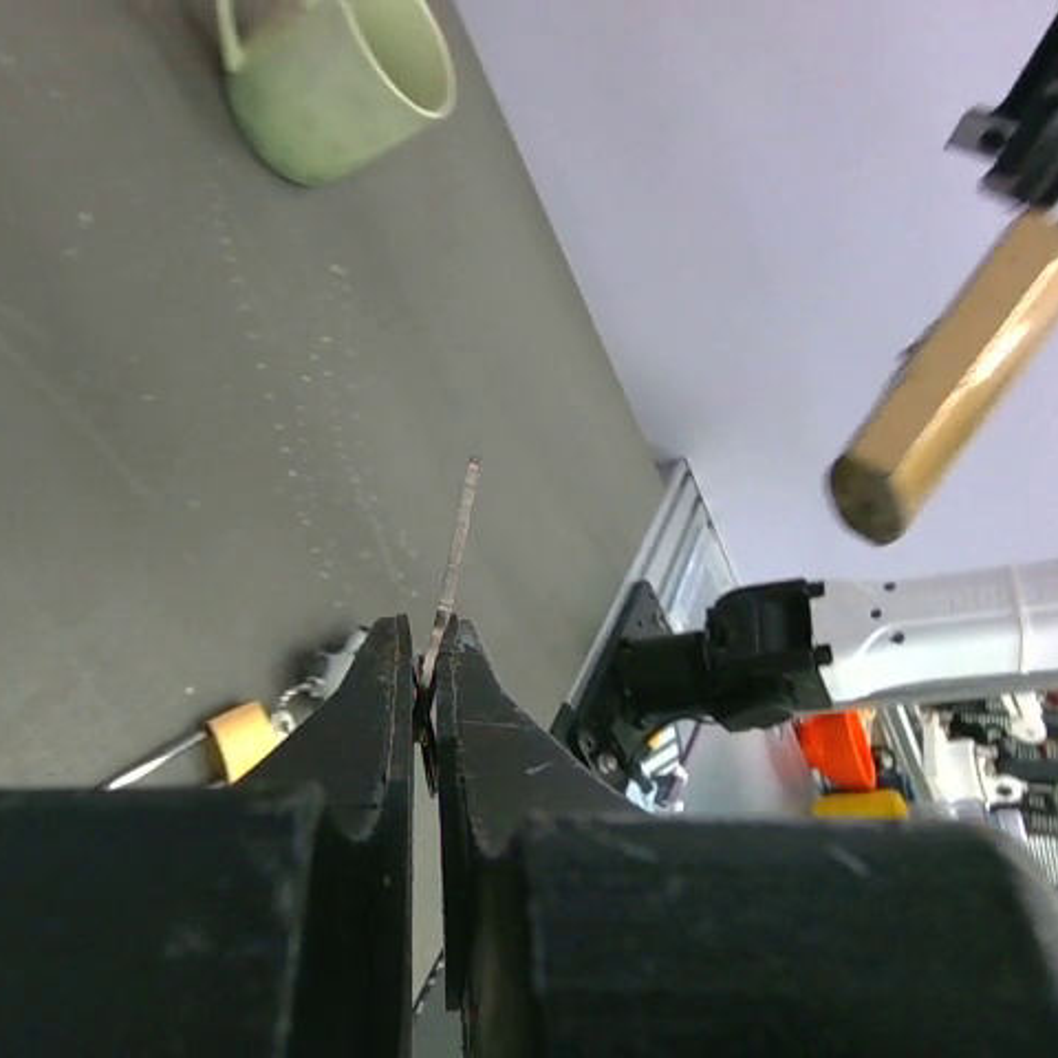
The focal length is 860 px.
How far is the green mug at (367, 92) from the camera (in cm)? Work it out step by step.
Physical size ≈ 11.7 cm
Edges: (228, 92), (455, 92)
Size in pixels = 455 - 228 = 227 px
Depth = focal length × physical size / size in pixels = 860 × 11.7 / 227 = 44.3 cm
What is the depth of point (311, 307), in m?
0.46
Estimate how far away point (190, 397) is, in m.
0.38
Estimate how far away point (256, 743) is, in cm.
34.7
